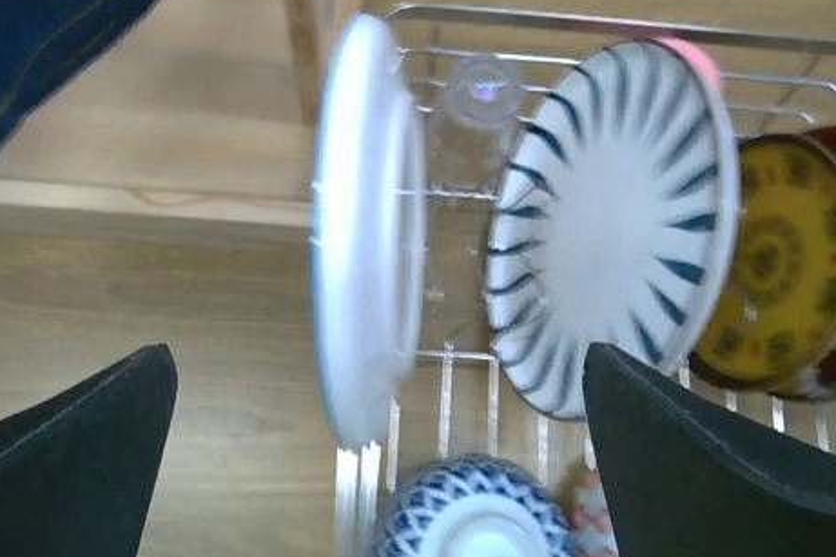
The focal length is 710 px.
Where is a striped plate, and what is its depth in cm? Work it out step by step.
Position in the image: (615, 211)
Endpoints: (566, 417), (660, 44)
Size in the image = sqrt((660 - 566)^2 + (417 - 44)^2) = 385 px
Physical size: about 19.5 cm
Distance = focal length * physical size / size in the image = 710 * 19.5 / 385 = 36.0 cm
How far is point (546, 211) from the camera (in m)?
0.44
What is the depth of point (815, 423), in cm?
46.7
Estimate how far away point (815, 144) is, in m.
0.38
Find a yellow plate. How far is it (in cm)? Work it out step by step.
Position in the image: (789, 300)
Endpoints: (763, 386), (817, 144)
Size in the image = sqrt((817 - 763)^2 + (386 - 144)^2) = 248 px
Physical size: about 13.6 cm
Distance = focal length * physical size / size in the image = 710 * 13.6 / 248 = 38.9 cm
